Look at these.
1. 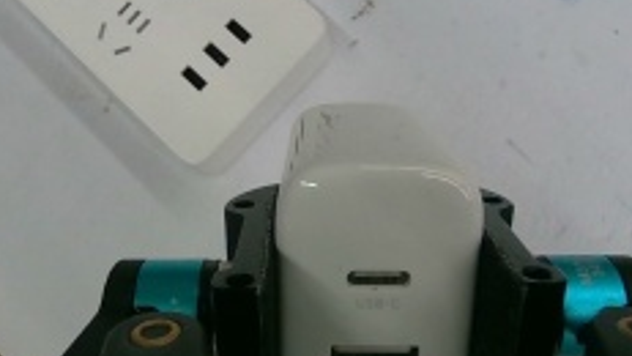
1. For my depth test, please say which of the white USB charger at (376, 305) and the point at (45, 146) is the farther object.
point at (45, 146)
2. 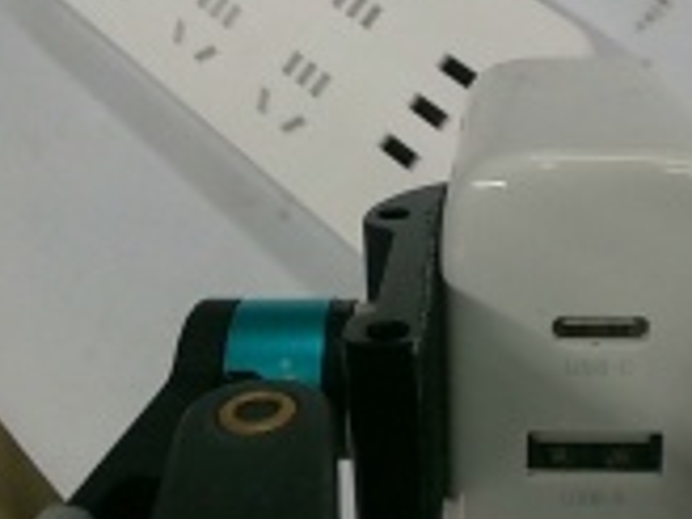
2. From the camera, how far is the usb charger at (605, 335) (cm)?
9
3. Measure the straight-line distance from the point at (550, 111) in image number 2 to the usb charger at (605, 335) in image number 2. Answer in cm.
3
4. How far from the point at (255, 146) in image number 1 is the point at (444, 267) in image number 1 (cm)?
20
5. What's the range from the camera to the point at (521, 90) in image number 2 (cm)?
12
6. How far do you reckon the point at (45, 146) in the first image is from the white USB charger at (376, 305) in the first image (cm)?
25
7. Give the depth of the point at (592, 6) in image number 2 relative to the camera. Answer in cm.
27
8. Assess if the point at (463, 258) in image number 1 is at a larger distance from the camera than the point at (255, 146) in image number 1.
No
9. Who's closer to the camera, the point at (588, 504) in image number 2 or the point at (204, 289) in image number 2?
point at (588, 504) in image number 2
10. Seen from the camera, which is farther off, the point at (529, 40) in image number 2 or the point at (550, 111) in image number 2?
point at (529, 40) in image number 2
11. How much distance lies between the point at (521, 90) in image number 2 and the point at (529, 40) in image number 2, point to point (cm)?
14
